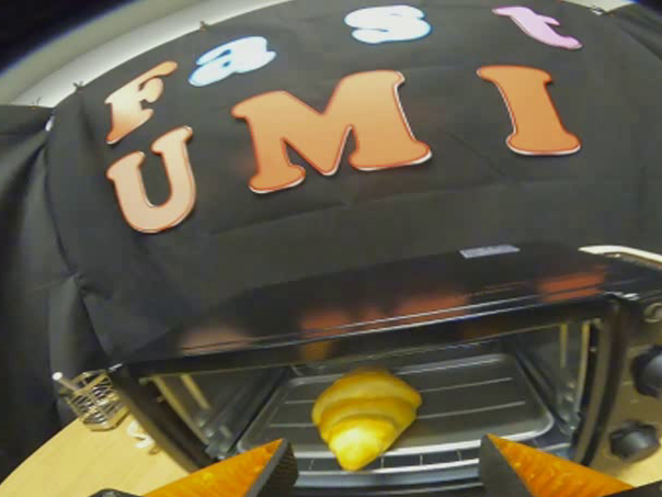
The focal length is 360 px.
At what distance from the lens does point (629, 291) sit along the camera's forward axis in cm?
12.2

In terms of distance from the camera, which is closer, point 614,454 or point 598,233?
point 614,454

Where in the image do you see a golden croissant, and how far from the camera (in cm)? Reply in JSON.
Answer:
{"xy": [366, 414], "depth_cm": 21.5}

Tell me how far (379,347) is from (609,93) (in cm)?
82.2

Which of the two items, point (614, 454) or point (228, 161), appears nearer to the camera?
point (614, 454)

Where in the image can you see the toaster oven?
(441, 351)

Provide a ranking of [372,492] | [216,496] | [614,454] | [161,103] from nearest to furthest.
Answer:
[216,496] < [614,454] < [372,492] < [161,103]

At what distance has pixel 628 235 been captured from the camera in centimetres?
57.0

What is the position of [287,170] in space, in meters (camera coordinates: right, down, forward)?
(-0.094, -0.191, 0.740)

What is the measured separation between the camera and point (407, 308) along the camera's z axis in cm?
17.8

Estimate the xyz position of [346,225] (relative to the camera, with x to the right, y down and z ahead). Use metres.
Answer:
(0.031, -0.055, 0.735)

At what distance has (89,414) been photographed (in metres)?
0.45

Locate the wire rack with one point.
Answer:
(486, 399)

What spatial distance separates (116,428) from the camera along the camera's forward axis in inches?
17.60

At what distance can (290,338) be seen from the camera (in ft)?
0.56

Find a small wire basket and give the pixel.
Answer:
(95, 399)

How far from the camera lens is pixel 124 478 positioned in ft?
0.97

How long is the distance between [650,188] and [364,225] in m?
0.64

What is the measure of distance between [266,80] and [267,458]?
0.81 meters

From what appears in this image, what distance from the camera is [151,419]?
0.684 feet

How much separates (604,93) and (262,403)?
893mm
